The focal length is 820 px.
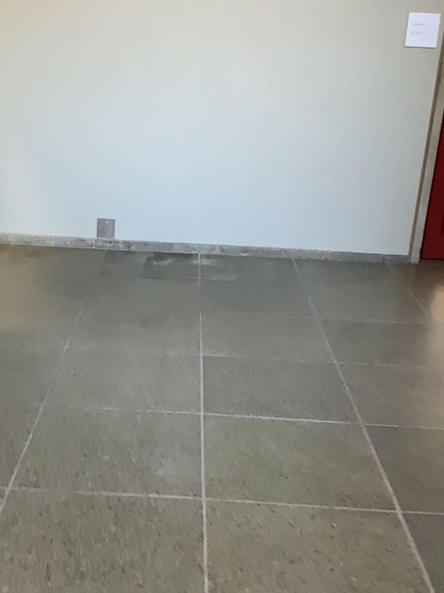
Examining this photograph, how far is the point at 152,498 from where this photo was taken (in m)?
2.83

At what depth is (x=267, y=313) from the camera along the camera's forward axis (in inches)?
188

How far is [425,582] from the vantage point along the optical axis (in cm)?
251

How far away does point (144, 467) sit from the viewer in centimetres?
303

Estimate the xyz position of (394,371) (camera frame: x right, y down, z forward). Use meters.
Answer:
(0.85, 0.37, 4.11)

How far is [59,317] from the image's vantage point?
4.48m

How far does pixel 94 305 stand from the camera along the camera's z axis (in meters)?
4.70

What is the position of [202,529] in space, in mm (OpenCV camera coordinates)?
(-65, 765, 2681)

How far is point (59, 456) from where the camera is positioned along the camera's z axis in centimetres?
306

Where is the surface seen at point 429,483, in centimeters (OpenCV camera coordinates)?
(77, 70, 309)

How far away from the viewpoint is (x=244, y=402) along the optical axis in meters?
3.64

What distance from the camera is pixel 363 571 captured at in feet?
8.35
